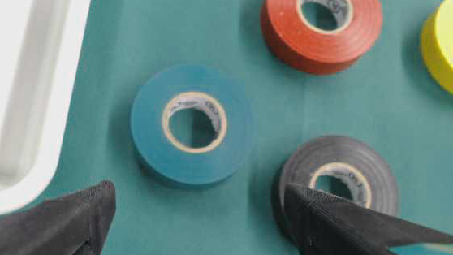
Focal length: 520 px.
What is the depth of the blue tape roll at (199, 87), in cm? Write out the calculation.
Physical size ≈ 7.3 cm
Edge pixels: (191, 65), (191, 187)
Size in pixels = 187 - 65 = 122 px
Depth = focal length × physical size / size in pixels = 520 × 7.3 / 122 = 31.1 cm
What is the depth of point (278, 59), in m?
0.329
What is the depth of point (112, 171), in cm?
29.5
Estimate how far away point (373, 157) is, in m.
0.299
